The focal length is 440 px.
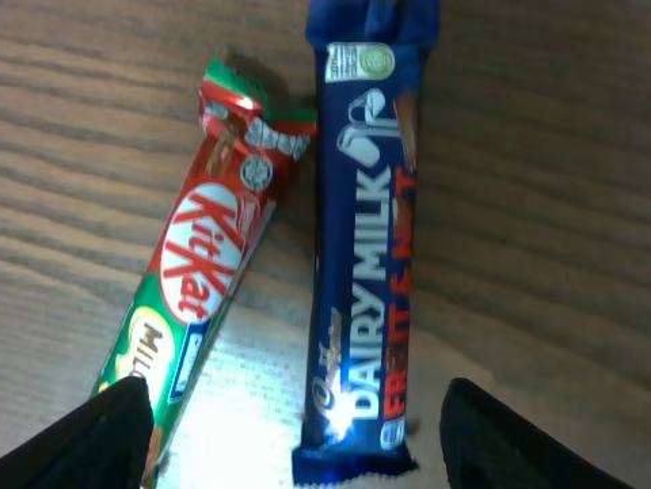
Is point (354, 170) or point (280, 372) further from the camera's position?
point (280, 372)

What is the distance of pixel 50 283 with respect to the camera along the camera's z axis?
0.146 m

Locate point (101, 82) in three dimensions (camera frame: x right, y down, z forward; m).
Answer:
(-0.076, -0.055, 0.143)

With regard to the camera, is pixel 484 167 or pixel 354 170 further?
pixel 484 167

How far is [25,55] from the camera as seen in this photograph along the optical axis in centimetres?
14.2

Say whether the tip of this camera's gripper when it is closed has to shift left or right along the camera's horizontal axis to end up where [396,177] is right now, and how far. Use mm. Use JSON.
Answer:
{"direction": "right", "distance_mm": 29}

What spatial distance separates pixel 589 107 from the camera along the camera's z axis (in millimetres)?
149

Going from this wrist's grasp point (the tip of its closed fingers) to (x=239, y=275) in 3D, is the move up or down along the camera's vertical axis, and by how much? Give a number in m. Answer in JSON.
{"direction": "up", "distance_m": 0.024}

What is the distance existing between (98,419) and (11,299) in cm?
10.6

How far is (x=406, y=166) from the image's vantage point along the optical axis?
0.130 meters

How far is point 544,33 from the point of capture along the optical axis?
0.484 ft

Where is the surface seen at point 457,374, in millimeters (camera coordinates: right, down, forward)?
(45, 44, 153)

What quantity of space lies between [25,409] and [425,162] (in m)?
0.165

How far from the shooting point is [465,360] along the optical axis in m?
0.153

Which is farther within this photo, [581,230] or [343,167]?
[581,230]

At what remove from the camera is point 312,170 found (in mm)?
147

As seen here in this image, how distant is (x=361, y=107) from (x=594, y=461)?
14.2 centimetres

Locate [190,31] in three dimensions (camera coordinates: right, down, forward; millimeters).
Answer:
(-45, -71, 143)

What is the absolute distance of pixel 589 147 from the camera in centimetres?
15.0

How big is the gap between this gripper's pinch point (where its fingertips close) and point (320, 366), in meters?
0.041

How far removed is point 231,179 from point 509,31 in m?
0.102

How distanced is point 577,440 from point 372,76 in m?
0.139

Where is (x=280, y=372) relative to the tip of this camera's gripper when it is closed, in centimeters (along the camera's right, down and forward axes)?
(-0.8, 1.0, 5.6)

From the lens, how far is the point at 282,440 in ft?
0.499

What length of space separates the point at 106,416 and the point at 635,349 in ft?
0.535
